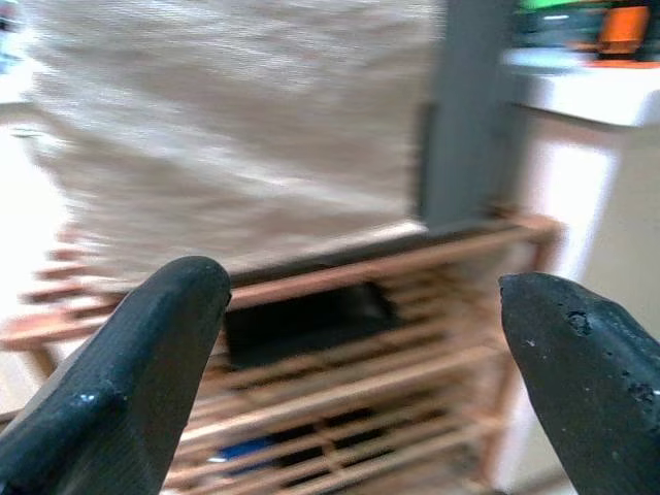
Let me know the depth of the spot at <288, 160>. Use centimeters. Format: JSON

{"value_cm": 38.1}

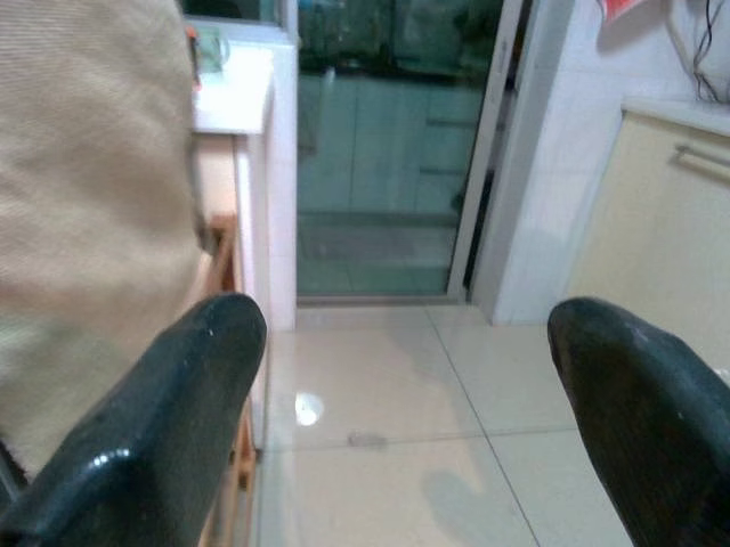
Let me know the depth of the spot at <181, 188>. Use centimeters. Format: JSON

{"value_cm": 42.9}

